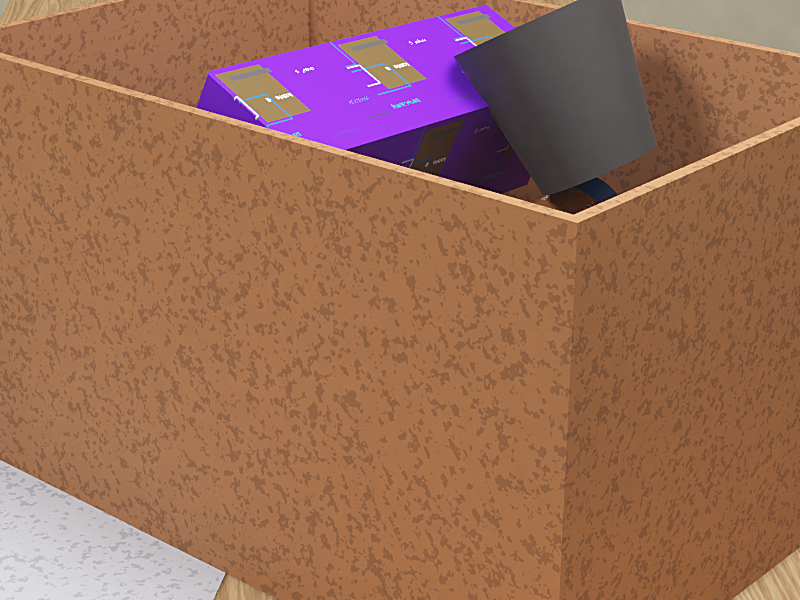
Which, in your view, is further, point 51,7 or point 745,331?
point 51,7

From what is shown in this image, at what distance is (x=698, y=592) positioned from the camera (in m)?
0.794

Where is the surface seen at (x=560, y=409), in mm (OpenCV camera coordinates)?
(60, 41, 672)

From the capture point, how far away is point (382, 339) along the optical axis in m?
0.725

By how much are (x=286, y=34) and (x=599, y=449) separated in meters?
0.434

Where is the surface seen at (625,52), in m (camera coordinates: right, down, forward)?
(0.105, -0.115, 0.838)

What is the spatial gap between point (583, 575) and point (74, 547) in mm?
272

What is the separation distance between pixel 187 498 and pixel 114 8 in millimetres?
269

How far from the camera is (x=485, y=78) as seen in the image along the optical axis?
839 mm

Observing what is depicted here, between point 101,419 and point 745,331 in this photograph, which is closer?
point 745,331

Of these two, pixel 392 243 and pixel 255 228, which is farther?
pixel 255 228

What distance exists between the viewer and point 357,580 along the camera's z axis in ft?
2.554

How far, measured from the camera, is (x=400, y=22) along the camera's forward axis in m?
1.011

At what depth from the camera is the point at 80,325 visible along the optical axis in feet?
2.818

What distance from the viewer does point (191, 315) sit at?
801mm

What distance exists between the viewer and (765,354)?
0.783 meters

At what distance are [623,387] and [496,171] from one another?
0.768 feet
